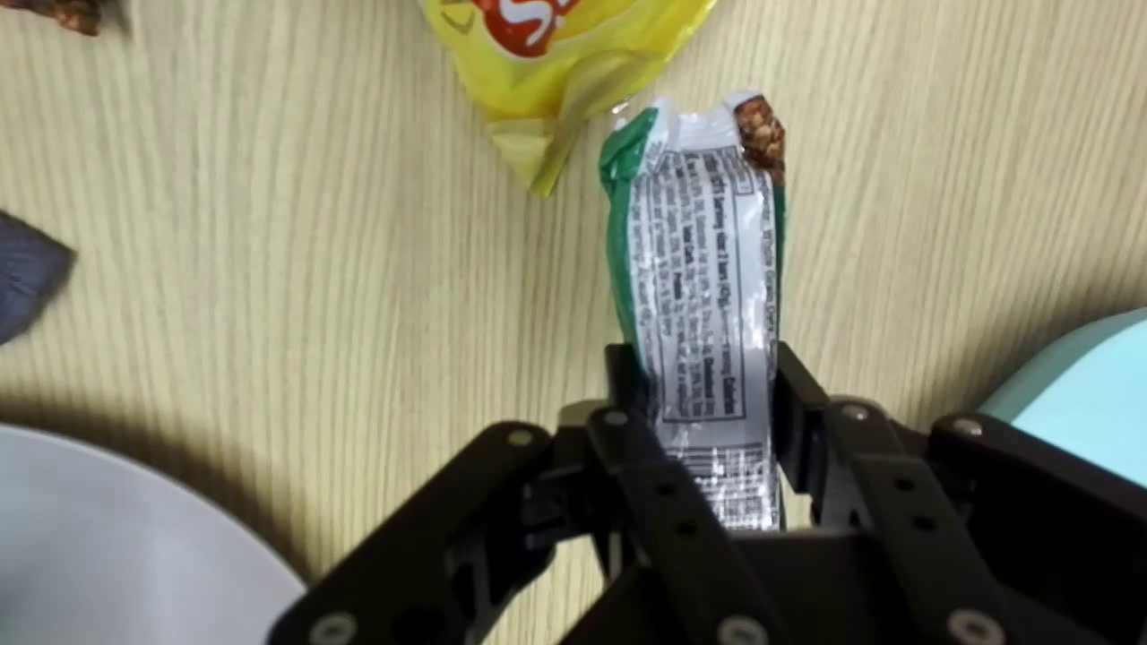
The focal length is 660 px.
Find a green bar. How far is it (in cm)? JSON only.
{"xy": [703, 269], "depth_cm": 14.1}
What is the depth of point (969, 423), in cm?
12.0
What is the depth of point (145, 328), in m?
0.220
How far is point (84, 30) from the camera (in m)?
0.182
